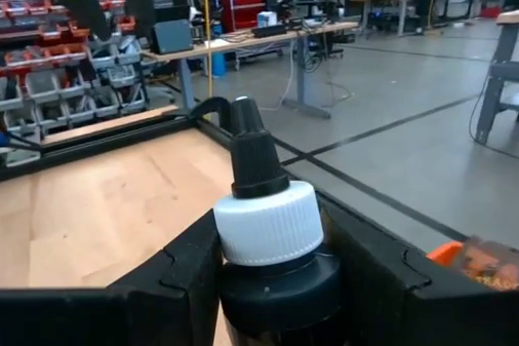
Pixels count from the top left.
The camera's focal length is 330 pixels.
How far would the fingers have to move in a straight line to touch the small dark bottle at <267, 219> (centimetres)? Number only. 2.9
